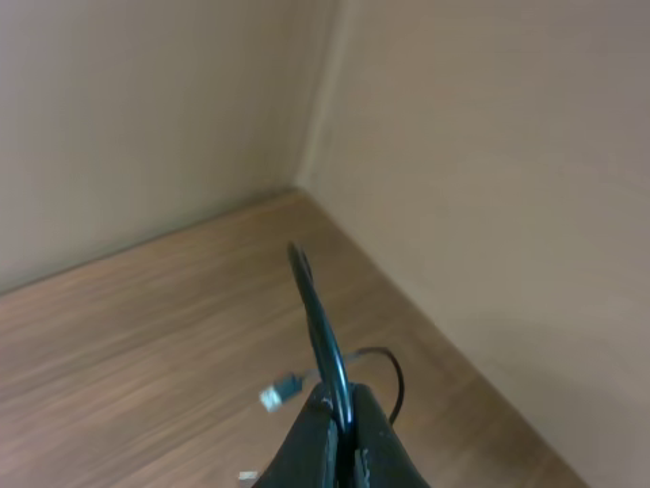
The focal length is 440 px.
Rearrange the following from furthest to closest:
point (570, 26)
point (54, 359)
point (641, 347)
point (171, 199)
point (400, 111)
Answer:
point (171, 199), point (400, 111), point (54, 359), point (641, 347), point (570, 26)

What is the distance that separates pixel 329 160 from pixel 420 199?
17.3 centimetres

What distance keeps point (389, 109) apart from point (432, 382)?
1.150 ft

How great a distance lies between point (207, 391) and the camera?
476mm

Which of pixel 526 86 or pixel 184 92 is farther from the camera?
pixel 184 92

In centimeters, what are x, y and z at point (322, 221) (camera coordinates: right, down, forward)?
(-0.2, -3.5, 69.0)

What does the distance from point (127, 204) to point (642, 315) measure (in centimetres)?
57.2

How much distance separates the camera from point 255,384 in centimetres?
49.2

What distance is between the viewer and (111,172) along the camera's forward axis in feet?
1.633

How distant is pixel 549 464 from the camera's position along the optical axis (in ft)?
1.662

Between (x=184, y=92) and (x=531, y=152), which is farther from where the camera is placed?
(x=184, y=92)

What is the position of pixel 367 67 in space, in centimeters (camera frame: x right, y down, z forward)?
(5.6, -22.9, 56.5)

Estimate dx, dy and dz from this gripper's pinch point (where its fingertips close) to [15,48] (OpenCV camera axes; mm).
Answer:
(-251, -191, 263)

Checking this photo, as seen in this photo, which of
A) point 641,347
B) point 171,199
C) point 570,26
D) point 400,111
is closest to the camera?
point 570,26

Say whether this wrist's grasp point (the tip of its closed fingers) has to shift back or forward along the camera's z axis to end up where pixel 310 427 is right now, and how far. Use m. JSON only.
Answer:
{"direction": "back", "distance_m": 0.024}

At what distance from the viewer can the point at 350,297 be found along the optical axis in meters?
0.604

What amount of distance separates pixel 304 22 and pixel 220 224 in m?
0.291

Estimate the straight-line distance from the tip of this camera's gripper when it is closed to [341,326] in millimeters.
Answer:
481

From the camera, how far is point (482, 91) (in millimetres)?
458

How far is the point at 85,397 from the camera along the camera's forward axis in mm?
445

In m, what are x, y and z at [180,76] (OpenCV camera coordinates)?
(-0.152, -0.178, 0.470)

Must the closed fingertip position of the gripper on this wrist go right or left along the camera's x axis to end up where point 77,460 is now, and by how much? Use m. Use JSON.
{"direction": "left", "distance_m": 0.229}

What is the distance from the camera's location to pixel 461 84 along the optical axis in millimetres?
475

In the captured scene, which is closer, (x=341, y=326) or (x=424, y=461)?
(x=424, y=461)

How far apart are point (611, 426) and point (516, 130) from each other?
334 millimetres

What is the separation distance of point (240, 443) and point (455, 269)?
0.324 meters

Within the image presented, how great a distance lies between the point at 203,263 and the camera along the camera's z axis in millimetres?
585
